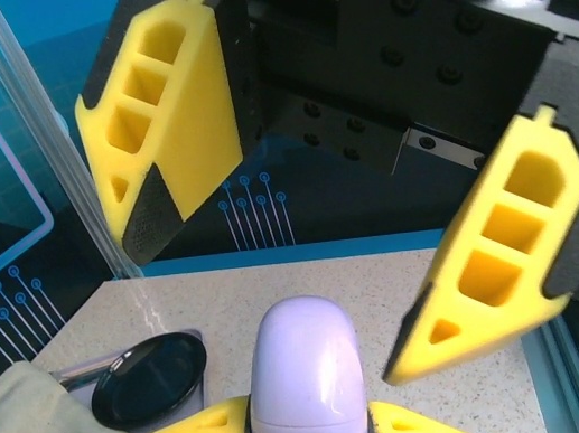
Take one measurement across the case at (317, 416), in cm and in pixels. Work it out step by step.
Actual size: about 2.0 cm
Edges: (250, 416), (367, 416)
Apparent size = 367 - 250 = 117 px
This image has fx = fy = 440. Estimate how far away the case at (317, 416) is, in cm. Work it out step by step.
Depth = focal length * actual size / apparent size = 440 * 2.0 / 117 = 7.5 cm
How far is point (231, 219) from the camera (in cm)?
78.9
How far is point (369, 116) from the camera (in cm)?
14.1
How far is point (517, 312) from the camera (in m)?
0.085
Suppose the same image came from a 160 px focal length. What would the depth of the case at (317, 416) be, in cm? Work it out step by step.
Depth = focal length * actual size / apparent size = 160 * 2.0 / 117 = 2.7 cm
